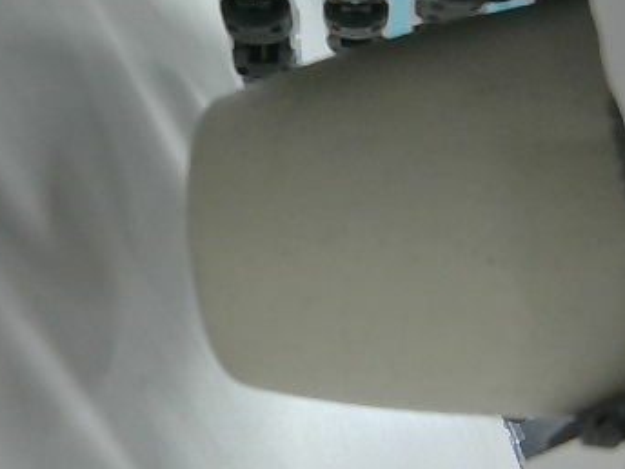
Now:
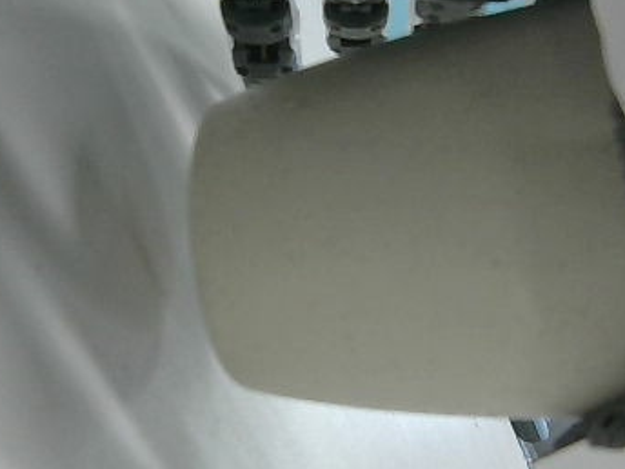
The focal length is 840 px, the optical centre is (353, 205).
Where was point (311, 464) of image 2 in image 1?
[283, 452]
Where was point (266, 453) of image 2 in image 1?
[233, 442]
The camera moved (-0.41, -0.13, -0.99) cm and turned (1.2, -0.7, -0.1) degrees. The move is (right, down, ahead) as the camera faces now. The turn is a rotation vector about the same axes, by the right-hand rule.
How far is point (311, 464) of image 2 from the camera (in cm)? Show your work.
In image 1: (283, 452)
Lens distortion: small
Corrected for the turn = (283, 452) rotated by (-1.2, 0.7, 0.1) degrees = (292, 471)
Shift in x = 292 - 311 = -19 px
Pixels from centre = 292 - 353 = -61 px
Depth = (focal length * move right - pixels from centre * move ahead) / shift = (840 * (-0.41) - (-61) * (-0.99)) / (-19) = (-344.4 - 60.39) / (-19) = -404.79 / (-19) = 21.3 cm
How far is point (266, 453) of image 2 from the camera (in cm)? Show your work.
In image 1: (233, 442)
Lens distortion: small
Corrected for the turn = (233, 442) rotated by (-1.2, 0.7, 0.1) degrees = (242, 460)
Shift in x = 242 - 266 = -24 px
Pixels from centre = 242 - 353 = -111 px
Depth = (focal length * move right - pixels from centre * move ahead) / shift = (840 * (-0.41) - (-111) * (-0.99)) / (-24) = (-344.4 - 109.89) / (-24) = -454.29 / (-24) = 18.9 cm
